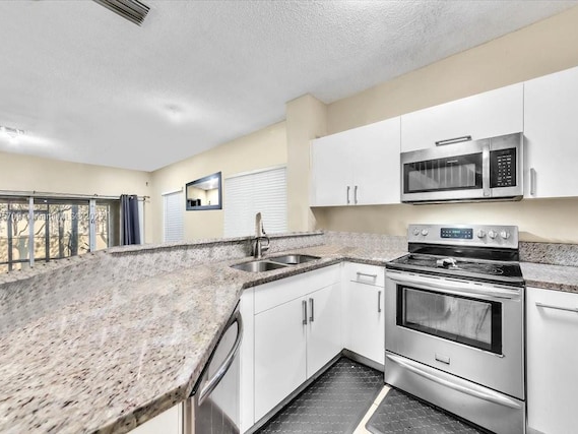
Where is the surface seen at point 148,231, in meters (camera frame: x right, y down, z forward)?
(-3.43, 0.35, 6.36)

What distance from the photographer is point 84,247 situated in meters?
5.36

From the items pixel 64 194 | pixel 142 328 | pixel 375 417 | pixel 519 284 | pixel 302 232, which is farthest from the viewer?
pixel 64 194

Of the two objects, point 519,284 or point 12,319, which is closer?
point 12,319

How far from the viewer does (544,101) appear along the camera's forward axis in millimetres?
1416

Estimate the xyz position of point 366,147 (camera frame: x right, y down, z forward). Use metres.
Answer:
(0.70, -0.62, 2.22)

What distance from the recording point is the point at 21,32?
1774mm

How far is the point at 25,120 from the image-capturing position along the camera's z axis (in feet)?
10.5

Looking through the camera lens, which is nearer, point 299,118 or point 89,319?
point 89,319

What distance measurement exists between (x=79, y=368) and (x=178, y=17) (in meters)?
1.98

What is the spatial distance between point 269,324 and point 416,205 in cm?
164

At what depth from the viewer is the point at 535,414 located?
1.23 m

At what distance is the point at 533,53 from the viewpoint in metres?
1.69

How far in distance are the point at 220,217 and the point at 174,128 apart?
4.91ft

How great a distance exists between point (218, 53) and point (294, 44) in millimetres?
609

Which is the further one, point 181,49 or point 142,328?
point 181,49

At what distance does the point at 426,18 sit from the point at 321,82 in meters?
1.01

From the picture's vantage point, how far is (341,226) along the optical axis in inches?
110

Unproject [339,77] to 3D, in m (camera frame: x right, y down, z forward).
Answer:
(0.49, -1.33, 2.37)

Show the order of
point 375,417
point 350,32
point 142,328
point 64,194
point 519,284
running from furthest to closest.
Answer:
point 64,194 > point 350,32 > point 375,417 > point 519,284 > point 142,328

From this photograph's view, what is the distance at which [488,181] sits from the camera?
5.09 feet

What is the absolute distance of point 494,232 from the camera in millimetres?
1733

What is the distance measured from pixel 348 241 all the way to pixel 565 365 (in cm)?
173
